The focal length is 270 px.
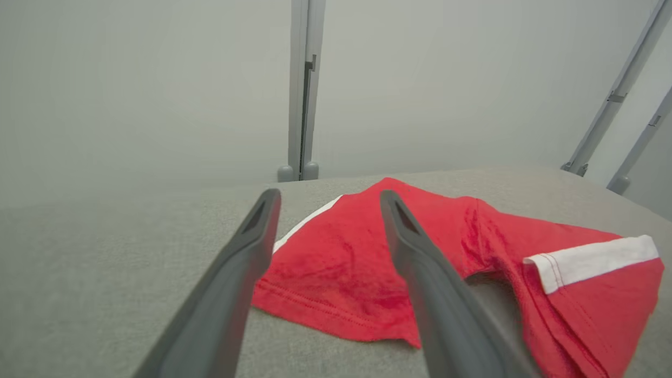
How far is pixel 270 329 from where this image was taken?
193mm

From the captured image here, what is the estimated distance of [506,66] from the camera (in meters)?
0.685

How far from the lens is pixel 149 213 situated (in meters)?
0.295

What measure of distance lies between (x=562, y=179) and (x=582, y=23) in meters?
0.529

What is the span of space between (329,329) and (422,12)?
64.8 centimetres

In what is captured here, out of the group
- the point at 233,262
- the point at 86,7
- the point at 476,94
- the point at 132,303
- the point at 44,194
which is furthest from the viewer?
the point at 476,94

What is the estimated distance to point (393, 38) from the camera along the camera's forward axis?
22.80 inches

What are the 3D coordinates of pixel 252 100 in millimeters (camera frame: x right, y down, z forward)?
(-179, -190, 562)

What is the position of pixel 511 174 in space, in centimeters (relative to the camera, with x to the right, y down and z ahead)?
(32.3, -2.7, 47.7)

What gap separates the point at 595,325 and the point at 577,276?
38 mm

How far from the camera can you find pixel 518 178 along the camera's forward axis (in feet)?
1.512

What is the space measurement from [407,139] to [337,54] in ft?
1.002

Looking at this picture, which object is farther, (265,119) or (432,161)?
(432,161)

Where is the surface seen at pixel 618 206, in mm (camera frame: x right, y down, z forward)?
(471, 30, 416)

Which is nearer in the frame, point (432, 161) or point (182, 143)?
point (182, 143)

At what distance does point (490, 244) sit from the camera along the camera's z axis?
8.70 inches

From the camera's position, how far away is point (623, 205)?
0.424 meters

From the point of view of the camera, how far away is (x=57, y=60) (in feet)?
1.406

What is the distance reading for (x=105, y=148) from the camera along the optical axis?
0.531 metres

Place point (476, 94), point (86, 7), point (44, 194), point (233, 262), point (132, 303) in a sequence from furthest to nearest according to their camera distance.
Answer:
1. point (476, 94)
2. point (44, 194)
3. point (86, 7)
4. point (132, 303)
5. point (233, 262)

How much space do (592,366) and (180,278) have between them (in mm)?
307

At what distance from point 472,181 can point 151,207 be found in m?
0.456
